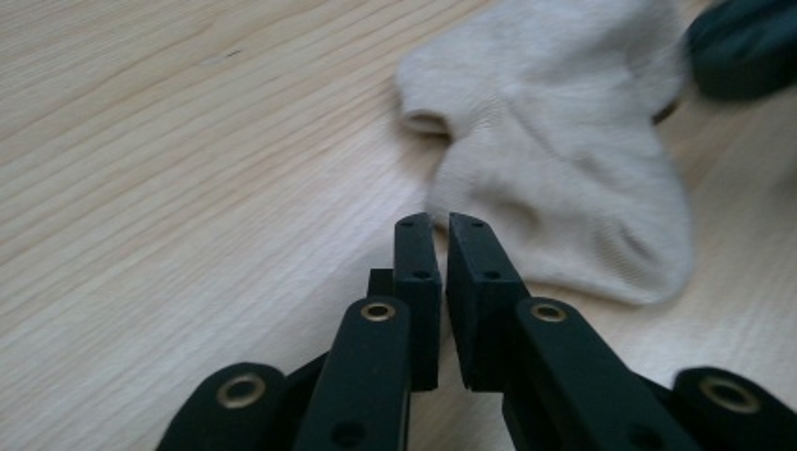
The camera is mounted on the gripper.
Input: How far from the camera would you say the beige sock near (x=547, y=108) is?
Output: approx. 14.3 cm
